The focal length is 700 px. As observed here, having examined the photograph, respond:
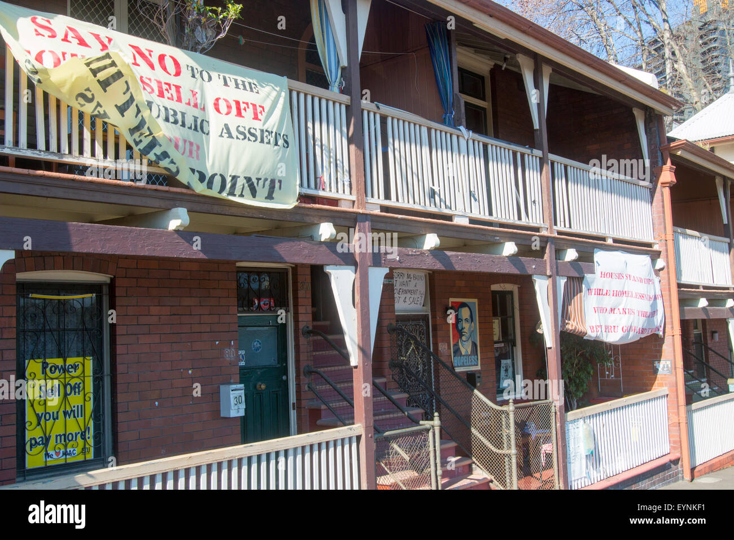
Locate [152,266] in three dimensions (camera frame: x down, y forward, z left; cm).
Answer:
(-4, 733, 224)

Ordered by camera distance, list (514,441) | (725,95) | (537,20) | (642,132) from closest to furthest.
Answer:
(514,441), (642,132), (725,95), (537,20)

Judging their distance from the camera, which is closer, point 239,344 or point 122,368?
point 122,368

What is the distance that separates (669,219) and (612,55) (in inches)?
593

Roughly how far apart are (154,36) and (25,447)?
4.55 m

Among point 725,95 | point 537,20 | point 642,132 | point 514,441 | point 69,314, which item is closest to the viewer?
point 69,314

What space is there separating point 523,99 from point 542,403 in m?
6.76

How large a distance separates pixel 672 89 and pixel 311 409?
78.0 feet

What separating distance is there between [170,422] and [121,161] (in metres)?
3.12

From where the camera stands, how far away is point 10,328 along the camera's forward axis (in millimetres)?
6254

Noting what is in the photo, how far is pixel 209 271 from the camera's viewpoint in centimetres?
790

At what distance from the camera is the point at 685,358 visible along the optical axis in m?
16.8

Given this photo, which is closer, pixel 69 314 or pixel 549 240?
pixel 69 314

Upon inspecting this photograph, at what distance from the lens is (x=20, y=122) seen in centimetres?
483

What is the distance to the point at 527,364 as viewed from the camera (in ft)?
41.2

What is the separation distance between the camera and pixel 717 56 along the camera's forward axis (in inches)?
1132

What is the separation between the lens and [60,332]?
6.80 metres

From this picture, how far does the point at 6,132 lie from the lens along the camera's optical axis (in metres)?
4.72

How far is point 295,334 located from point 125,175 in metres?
3.82

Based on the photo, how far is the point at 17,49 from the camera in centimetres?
468

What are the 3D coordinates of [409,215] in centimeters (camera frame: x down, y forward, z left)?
(-69, 888, -53)

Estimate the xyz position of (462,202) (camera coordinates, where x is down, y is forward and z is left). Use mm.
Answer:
(-792, 8266, -1116)
